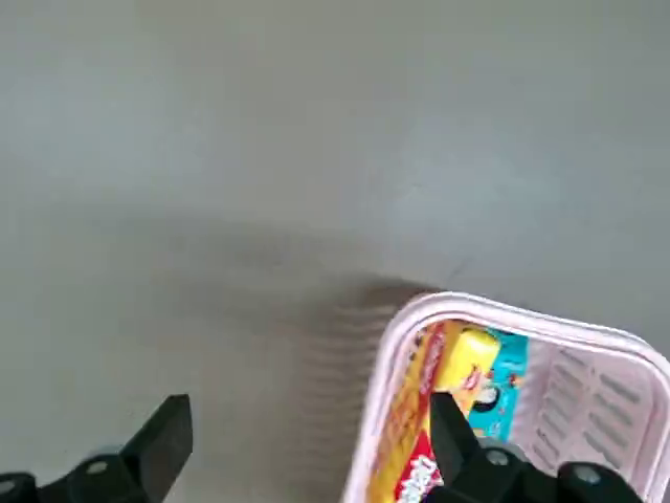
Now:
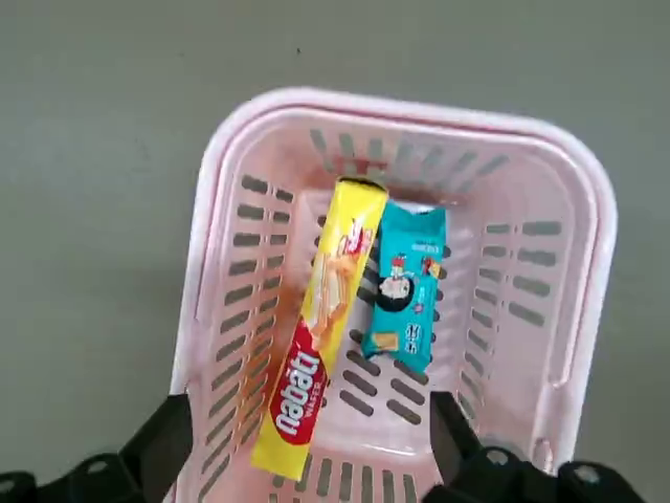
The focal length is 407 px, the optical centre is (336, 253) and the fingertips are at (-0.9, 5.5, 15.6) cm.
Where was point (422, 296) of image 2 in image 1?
[505, 401]
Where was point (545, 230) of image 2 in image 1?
[622, 390]
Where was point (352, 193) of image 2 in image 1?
[473, 343]
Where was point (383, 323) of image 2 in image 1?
[475, 420]
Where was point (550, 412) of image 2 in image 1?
out of view
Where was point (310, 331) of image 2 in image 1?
[431, 442]
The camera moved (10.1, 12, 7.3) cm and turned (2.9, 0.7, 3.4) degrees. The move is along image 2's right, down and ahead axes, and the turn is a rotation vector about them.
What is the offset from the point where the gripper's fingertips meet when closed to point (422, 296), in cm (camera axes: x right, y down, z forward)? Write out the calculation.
Same point in image 1: (505, 401)
Lens distortion: small
Corrected for the turn = (505, 401) rotated by (-2.9, -0.7, -3.4) degrees = (512, 414)
Parallax in y = 414 - 296 = 118 px
Pixels from centre = 414 - 253 = 161 px
Depth = (focal length * move down - pixels from centre * move ahead) / parallax = (407 * 12 - 161 * 7.3) / 118 = (4884 - 1175.3) / 118 = 3708.7 / 118 = 31.4 cm
Right of the camera = (x - centre x) * depth / focal length = (422 - 336) * 31.4 / 407 = 6.6 cm
Down from the camera = (y - centre y) * depth / focal length = (296 - 253) * 31.4 / 407 = 3.3 cm
Offset = (right, down, depth) - fingertips = (6.6, 3.3, 31.4) - (-0.9, 5.5, 15.6) = (7.5, -2.2, 15.8) cm
Between the fingers? no
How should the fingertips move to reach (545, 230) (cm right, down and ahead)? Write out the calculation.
Same point in image 1: (622, 390)
Lens distortion: small
Corrected for the turn = (622, 390) rotated by (-2.9, -0.7, -3.4) degrees = (628, 395)
Parallax in y = 395 - 230 = 165 px
Pixels from centre = 395 - 253 = 142 px
Depth = (focal length * move down - pixels from centre * move ahead) / parallax = (407 * 12 - 142 * 7.3) / 165 = (4884 - 1036.6) / 165 = 3847.4 / 165 = 23.3 cm
Right of the camera = (x - centre x) * depth / focal length = (545 - 336) * 23.3 / 407 = 12.0 cm
Down from the camera = (y - centre y) * depth / focal length = (230 - 253) * 23.3 / 407 = -1.3 cm
Offset = (right, down, depth) - fingertips = (12.0, -1.3, 23.3) - (-0.9, 5.5, 15.6) = (12.9, -6.8, 7.7) cm
Between the fingers? no
